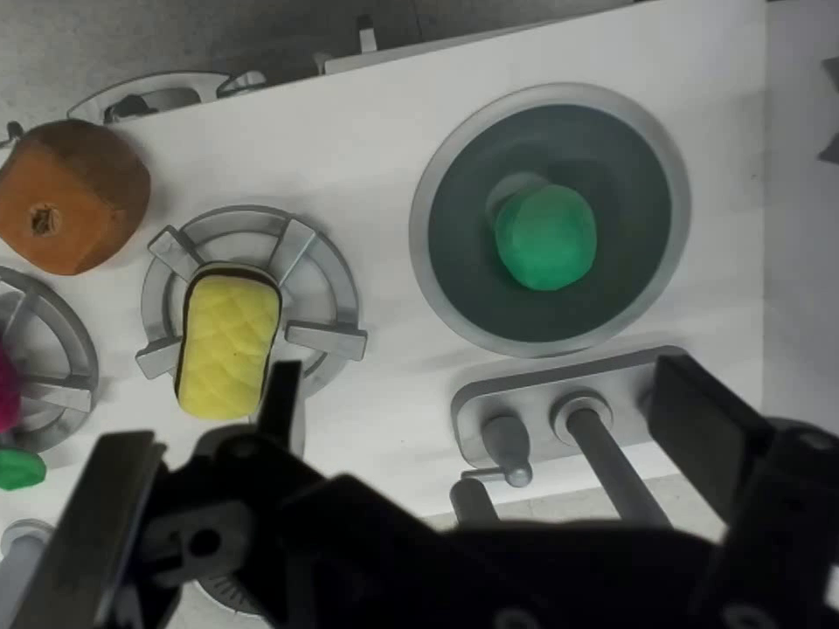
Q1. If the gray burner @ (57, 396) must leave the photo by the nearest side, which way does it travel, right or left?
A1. left

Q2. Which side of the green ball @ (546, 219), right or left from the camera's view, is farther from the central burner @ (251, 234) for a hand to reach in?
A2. right

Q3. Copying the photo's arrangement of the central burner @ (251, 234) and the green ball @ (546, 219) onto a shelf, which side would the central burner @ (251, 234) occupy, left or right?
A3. left

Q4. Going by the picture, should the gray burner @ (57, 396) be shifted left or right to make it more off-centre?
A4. left

